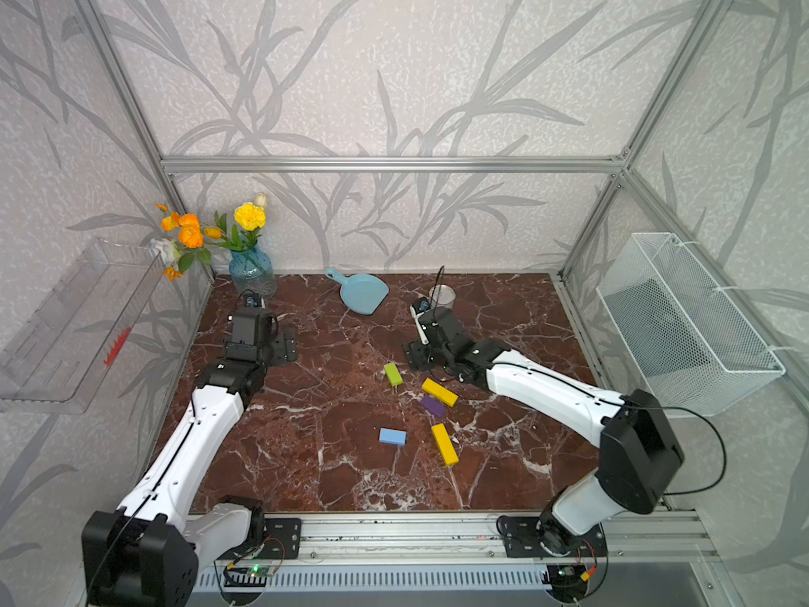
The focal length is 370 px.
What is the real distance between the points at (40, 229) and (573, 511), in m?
1.015
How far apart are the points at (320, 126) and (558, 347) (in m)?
0.873
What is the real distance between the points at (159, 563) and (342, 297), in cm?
82.1
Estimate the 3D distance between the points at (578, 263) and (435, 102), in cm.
70.7
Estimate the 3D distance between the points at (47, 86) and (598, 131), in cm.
116.0
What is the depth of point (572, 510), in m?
0.611
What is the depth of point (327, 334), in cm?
108.3
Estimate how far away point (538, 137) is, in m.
0.937
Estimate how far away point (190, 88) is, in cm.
83.7
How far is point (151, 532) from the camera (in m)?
0.385
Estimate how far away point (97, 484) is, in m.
0.767
